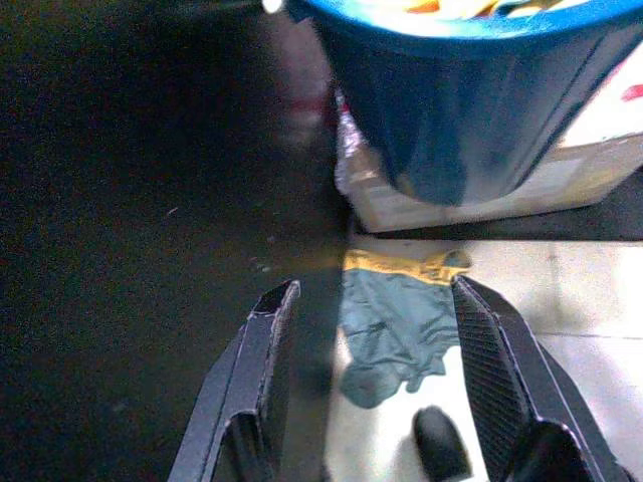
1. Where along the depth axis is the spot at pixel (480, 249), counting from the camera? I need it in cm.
Somewhere near 69.3 cm.
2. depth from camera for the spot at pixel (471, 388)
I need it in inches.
Roughly 3.8 in.
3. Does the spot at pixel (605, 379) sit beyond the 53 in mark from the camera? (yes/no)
No.
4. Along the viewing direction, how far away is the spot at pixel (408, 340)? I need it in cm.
66.0 cm, roughly.
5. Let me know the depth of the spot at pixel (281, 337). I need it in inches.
About 3.5 in from the camera.
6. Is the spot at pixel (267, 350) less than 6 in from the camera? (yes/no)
Yes.
